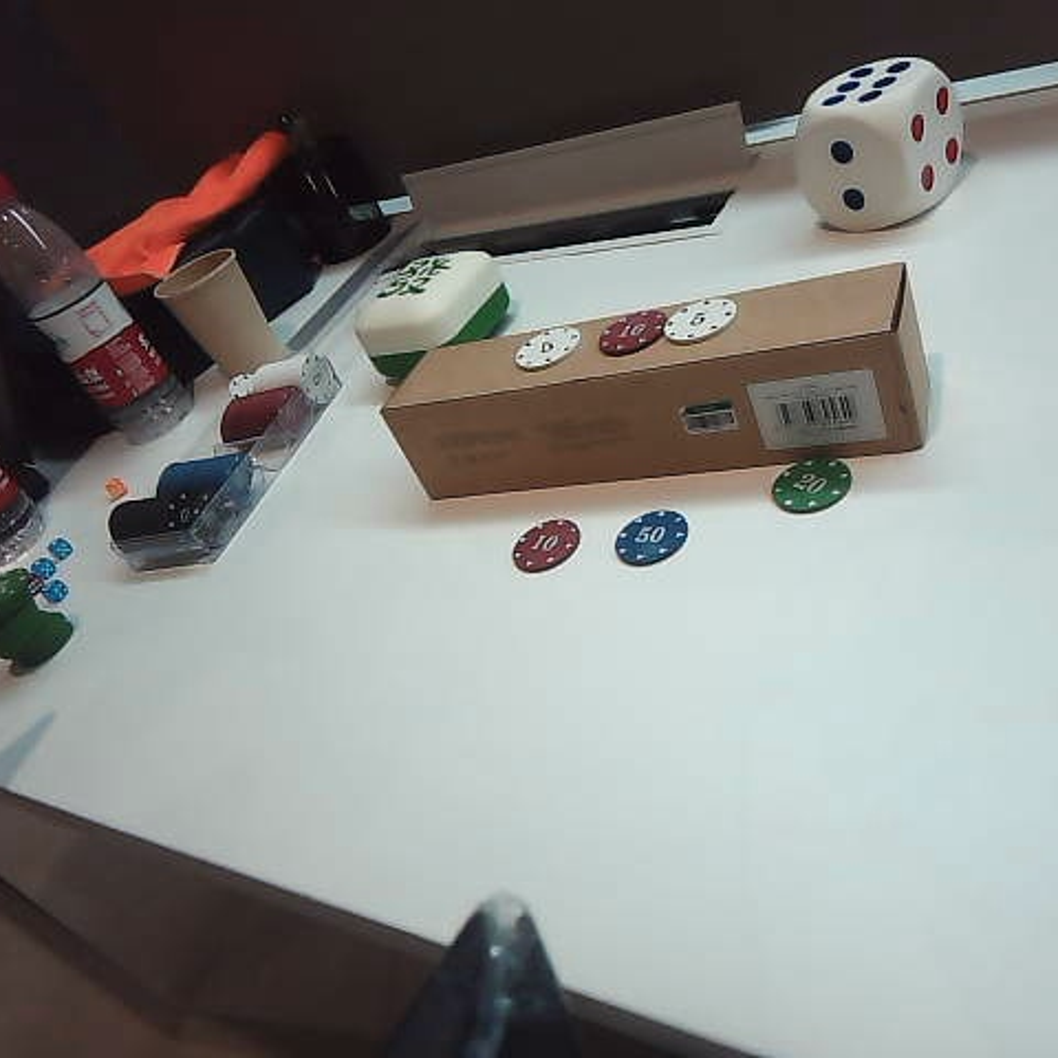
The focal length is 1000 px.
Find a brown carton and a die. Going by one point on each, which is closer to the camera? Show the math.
Brown carton: at (814, 373), depth ~ 46.8 cm
Die: at (878, 148), depth ~ 61.6 cm
Comparison: 46.8 < 61.6
Closer: brown carton
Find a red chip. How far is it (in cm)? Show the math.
Position in the image: (633, 331)
Opposite edges: (599, 344), (664, 322)
Apparent size = sqrt((664 - 599)**2 + (344 - 322)**2) = 69 px
Real size ~ 3.6 cm
Distance from the camera = focal length * real size / apparent size = 1000 * 3.6 / 69 = 52.2 cm
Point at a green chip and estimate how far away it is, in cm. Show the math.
Position in the image: (810, 486)
Opposite edges: (774, 486), (849, 486)
Apparent size = 849 - 774 = 75 px
Real size ~ 3.6 cm
Distance from the camera = focal length * real size / apparent size = 1000 * 3.6 / 75 = 48.0 cm
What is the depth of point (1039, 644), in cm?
37.1
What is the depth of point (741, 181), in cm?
80.1
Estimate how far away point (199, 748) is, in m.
0.51
